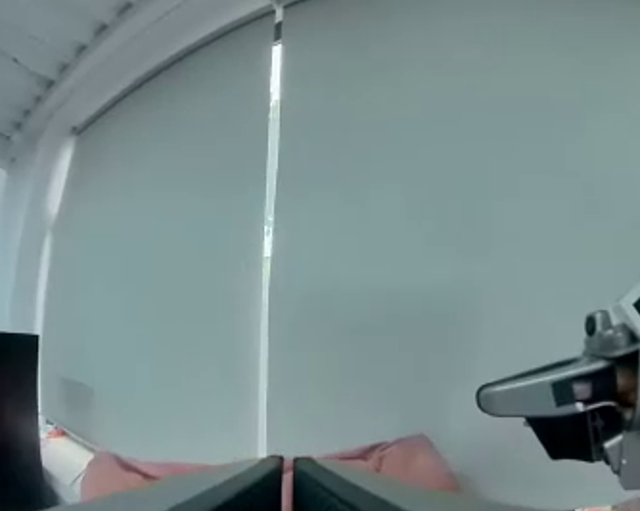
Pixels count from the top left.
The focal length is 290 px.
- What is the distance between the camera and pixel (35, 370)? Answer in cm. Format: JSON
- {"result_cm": 77.4}
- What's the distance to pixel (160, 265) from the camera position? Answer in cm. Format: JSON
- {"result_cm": 105.7}
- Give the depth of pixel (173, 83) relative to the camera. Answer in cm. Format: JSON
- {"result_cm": 140.3}
